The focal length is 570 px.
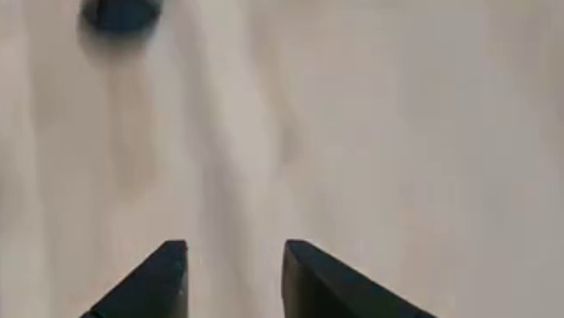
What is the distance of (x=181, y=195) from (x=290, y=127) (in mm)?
86

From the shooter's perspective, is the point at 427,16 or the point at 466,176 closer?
the point at 466,176

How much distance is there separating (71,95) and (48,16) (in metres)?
0.084

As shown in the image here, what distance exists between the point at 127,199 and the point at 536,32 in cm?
28.7

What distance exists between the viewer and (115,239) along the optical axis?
0.374m

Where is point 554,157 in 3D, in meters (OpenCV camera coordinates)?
(0.155, -0.001, 0.364)

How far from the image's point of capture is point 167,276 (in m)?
0.085

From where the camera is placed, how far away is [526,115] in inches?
14.77

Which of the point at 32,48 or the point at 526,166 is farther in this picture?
the point at 32,48

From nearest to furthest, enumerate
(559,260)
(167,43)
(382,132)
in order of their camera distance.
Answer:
(559,260)
(382,132)
(167,43)

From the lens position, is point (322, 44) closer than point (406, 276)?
No

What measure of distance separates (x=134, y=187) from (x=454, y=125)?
21.1 cm

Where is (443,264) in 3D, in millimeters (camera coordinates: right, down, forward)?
(90, 61, 347)

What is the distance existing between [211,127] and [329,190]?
9.2 centimetres

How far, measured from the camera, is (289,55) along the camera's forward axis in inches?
16.15

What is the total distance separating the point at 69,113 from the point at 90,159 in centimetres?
4.5

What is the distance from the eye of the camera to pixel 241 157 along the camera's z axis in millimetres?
386

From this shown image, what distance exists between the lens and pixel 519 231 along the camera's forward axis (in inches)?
13.79

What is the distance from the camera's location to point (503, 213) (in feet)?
1.164

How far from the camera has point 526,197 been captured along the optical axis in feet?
1.171

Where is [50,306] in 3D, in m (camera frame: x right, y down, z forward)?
(-0.156, 0.100, 0.361)

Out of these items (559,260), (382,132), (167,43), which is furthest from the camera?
(167,43)

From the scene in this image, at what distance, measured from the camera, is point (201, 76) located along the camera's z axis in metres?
0.413
